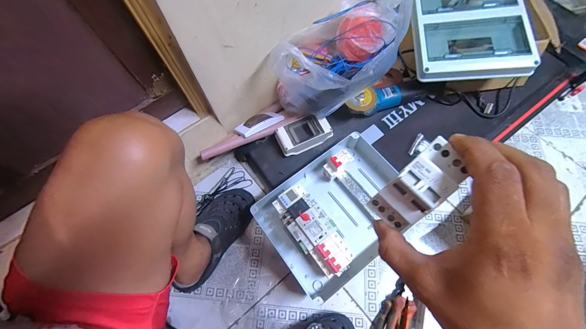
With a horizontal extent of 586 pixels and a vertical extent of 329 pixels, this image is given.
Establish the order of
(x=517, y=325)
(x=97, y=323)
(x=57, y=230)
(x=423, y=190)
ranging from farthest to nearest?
(x=97, y=323) → (x=57, y=230) → (x=423, y=190) → (x=517, y=325)

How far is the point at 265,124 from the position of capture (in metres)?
0.718

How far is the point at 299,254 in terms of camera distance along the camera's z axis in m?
0.633

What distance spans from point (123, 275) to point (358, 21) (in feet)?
2.285

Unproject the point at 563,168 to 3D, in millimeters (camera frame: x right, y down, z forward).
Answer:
(851, 12, 795)

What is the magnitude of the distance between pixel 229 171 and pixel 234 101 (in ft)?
0.741

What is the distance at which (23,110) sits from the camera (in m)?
0.455

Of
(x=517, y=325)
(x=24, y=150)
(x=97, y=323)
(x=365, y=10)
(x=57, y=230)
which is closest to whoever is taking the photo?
(x=517, y=325)

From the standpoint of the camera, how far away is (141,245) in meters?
0.315

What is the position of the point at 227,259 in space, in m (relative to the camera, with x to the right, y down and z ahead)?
(-0.184, 0.266, 0.705)

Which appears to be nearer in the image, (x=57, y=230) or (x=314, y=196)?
(x=57, y=230)

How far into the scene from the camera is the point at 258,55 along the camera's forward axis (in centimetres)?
60.6

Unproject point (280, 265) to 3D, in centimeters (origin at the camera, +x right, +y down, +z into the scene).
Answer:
(-3.6, 28.0, 70.1)

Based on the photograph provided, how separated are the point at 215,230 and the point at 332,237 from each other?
0.966ft

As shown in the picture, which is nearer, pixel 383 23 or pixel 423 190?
pixel 423 190

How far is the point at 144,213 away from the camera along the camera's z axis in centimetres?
30.0

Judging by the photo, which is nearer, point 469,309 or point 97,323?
point 469,309

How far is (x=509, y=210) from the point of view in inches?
5.89

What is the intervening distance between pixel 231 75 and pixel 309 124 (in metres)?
0.254

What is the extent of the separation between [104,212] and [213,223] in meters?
0.397

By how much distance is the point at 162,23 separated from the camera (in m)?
0.424

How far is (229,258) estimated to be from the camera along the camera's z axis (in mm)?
707

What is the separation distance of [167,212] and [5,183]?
47.8cm
